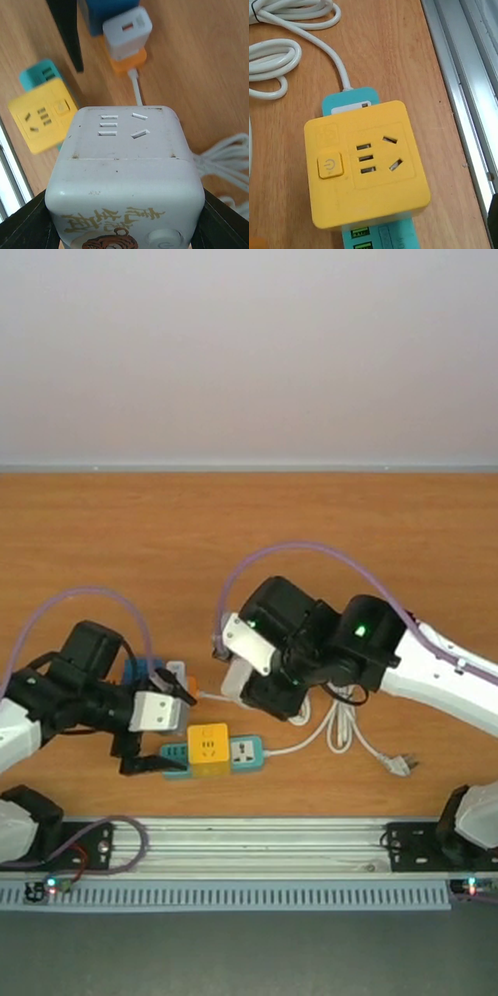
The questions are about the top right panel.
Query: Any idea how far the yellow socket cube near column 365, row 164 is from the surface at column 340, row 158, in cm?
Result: 1.3
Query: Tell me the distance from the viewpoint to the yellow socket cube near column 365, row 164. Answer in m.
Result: 0.133
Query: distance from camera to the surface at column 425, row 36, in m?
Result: 0.283
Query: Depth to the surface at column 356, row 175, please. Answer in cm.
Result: 13.2
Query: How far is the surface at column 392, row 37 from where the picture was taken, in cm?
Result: 28.4
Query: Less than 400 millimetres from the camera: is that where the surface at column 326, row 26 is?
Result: yes
